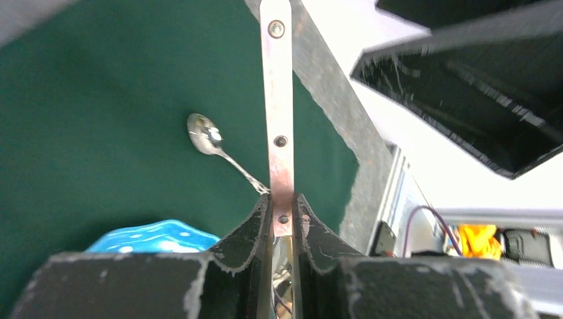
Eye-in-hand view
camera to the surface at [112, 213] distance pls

roughly 25.2 centimetres

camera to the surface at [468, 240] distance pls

roughly 87.0 centimetres

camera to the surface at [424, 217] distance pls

roughly 80.3 centimetres

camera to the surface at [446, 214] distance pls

roughly 85.3 centimetres

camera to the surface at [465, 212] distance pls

roughly 82.4 centimetres

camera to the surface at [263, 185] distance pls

roughly 38.7 centimetres

